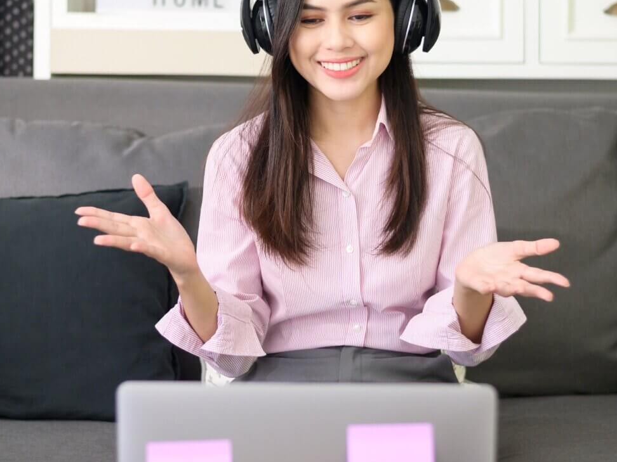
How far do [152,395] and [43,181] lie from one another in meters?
1.14

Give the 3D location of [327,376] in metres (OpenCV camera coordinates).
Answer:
(0.03, 0.19, 1.50)

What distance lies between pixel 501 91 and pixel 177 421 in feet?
5.24

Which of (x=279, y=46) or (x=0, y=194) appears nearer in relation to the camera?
(x=279, y=46)

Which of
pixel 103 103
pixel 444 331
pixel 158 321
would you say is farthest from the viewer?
pixel 103 103

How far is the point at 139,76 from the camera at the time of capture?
2.49 m

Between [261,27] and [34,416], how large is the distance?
2.22 feet

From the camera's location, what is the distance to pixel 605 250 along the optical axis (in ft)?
6.20

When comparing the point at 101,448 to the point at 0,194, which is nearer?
the point at 101,448

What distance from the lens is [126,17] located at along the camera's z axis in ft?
7.72

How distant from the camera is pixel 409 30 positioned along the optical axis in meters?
1.52

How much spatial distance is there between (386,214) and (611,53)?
1074mm

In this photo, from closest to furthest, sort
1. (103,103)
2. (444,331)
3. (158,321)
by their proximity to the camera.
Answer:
(444,331) < (158,321) < (103,103)

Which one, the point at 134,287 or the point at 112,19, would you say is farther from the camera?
the point at 112,19

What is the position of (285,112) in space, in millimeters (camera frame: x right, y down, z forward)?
(-32, -166, 1563)

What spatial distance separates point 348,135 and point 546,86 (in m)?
1.18

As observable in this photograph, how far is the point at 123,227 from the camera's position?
1203 millimetres

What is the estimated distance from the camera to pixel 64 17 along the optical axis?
7.70 feet

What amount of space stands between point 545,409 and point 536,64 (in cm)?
91

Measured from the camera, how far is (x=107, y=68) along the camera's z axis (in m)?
2.34

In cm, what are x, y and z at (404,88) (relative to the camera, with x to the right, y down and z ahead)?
(14, -21, 161)

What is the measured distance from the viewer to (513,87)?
2.63 meters

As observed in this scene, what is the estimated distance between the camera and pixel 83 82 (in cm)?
212
